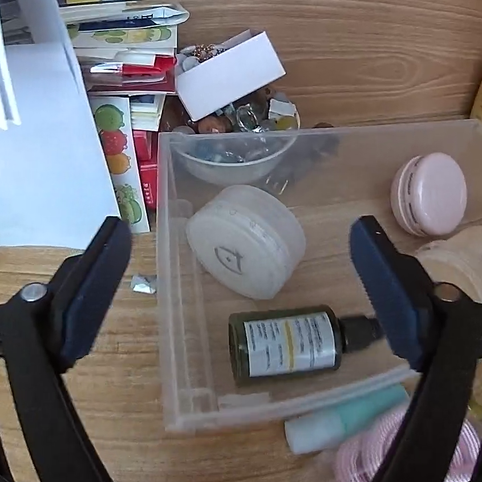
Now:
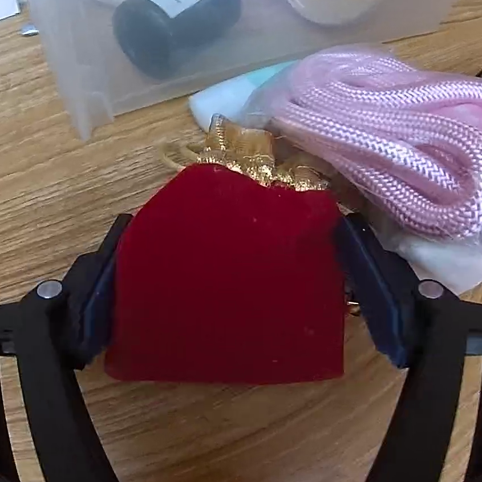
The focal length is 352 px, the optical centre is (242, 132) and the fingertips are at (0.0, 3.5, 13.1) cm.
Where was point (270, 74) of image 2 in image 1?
[361, 415]
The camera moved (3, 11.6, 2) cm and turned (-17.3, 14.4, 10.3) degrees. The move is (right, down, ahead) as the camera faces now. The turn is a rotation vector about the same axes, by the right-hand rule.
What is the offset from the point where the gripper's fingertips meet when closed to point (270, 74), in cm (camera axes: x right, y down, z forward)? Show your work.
In image 1: (361, 415)
Lens distortion: too large to triangulate
Depth ≈ 16.1 cm
Right of the camera = (x - centre x) · depth / focal length = (270 - 242) · 16.1 / 352 = 1.3 cm
Down from the camera = (y - centre y) · depth / focal length = (74 - 132) · 16.1 / 352 = -2.7 cm
From the fingertips = (right, down, depth) - fingertips = (1.3, -2.7, 16.1) - (0.0, 3.5, 13.1) = (1.3, -6.2, 3.0) cm
Would closing now pinch that exact spot? no
